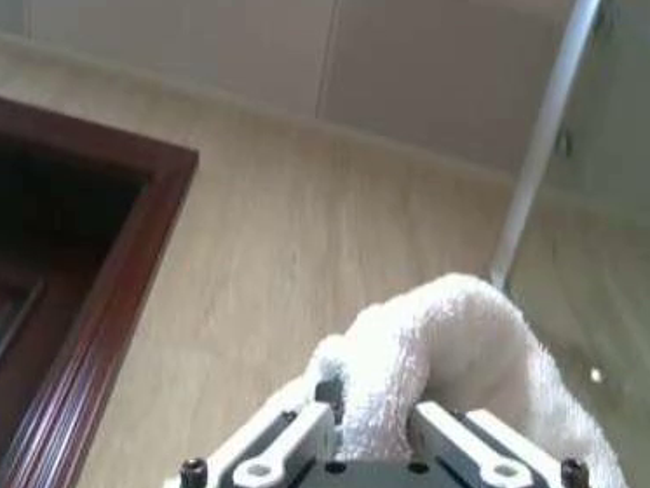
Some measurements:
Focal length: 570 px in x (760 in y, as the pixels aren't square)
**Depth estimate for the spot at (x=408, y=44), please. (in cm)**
It's about 112.2 centimeters away.

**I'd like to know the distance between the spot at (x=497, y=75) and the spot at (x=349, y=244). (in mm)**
Roughly 447 millimeters in a straight line.

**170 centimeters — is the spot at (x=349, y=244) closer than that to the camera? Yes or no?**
Yes

